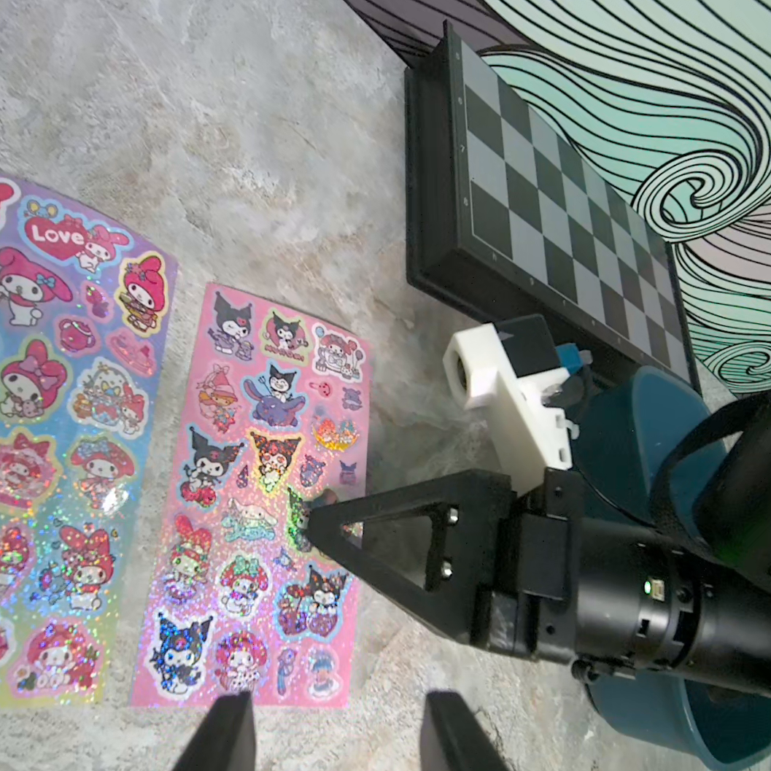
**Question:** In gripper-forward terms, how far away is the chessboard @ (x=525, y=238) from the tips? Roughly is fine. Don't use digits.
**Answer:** Thirty centimetres.

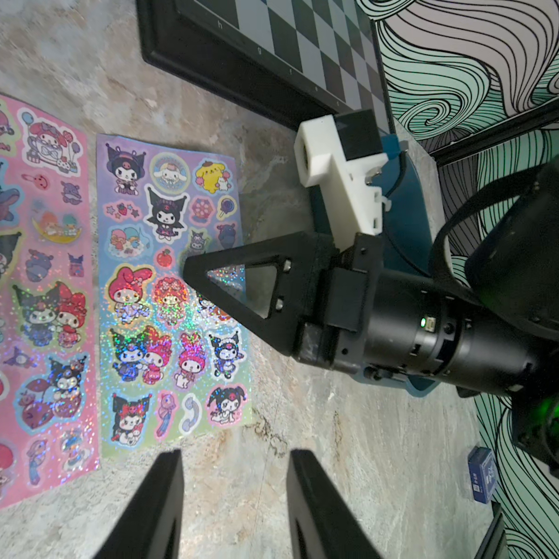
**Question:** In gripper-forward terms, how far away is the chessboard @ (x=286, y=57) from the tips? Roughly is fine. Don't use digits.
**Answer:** Twenty-six centimetres.

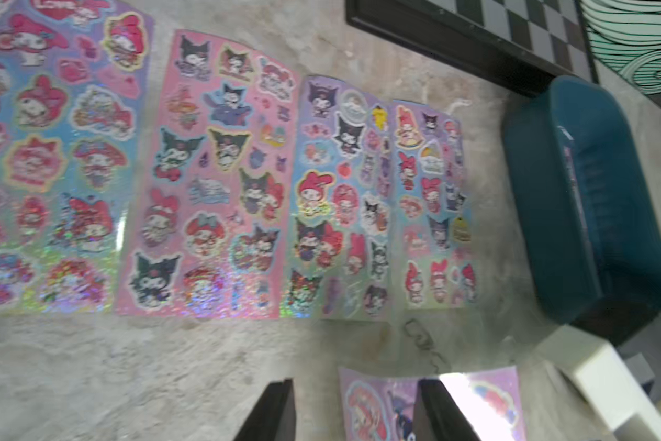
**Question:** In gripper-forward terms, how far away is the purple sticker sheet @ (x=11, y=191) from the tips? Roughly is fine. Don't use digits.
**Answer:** Nine centimetres.

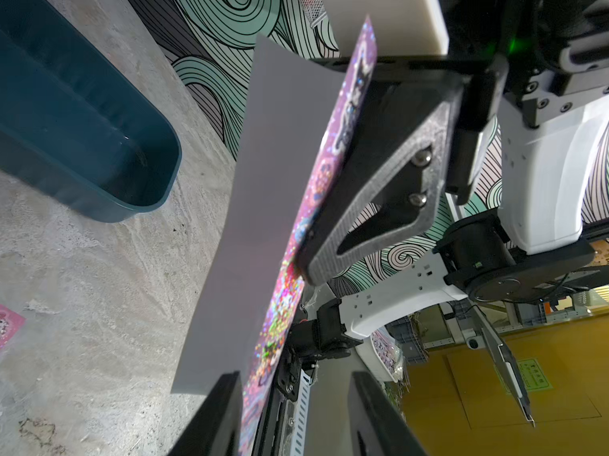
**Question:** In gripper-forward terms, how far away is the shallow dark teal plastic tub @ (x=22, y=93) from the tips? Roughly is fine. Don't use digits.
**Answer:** Twenty-six centimetres.

